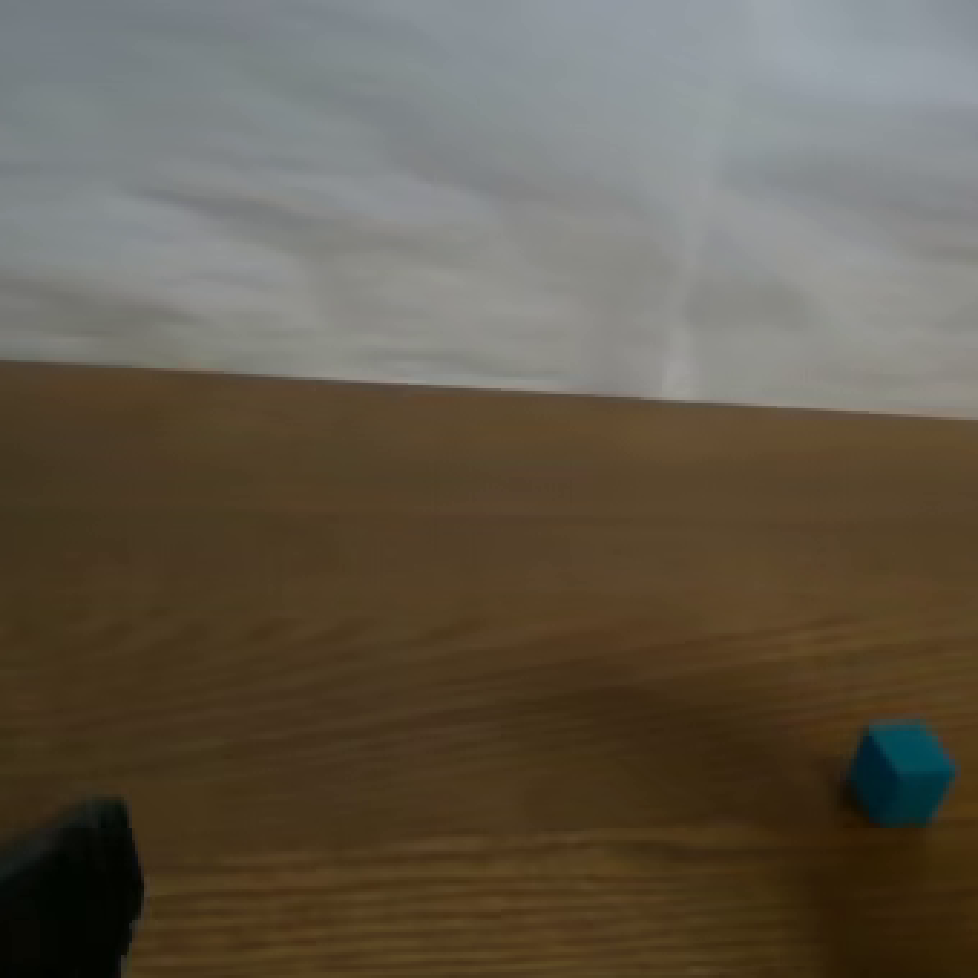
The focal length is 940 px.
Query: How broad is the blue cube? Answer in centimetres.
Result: 3.7 centimetres
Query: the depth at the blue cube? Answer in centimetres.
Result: 34.2 centimetres
